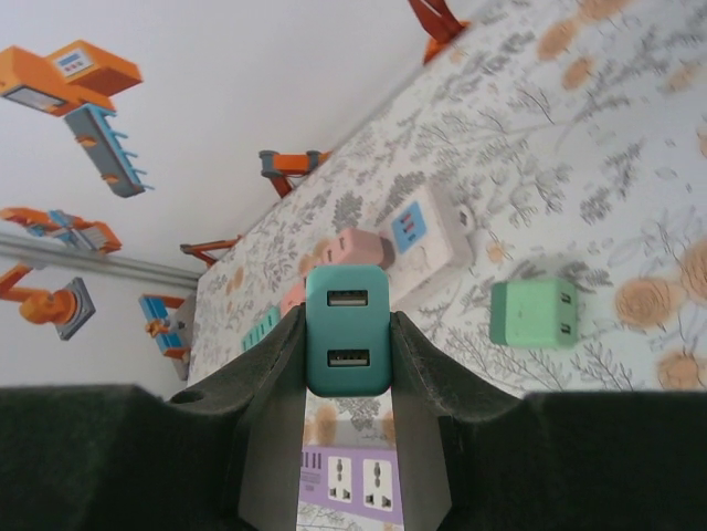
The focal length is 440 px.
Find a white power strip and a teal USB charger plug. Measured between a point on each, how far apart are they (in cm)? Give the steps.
White power strip: at (425, 231), depth ≈ 34.1 cm
Teal USB charger plug: at (347, 306), depth ≈ 13.1 cm
Difference across the image ≈ 6.9 cm
Depth difference = 34.1 − 13.1 = 21.0 cm
Total distance = √(difference across the image² + depth difference²) = √(6.9² + 21.0²) = 22.1 cm
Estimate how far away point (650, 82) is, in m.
0.255
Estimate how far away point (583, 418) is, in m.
0.033
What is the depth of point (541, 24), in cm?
32.9
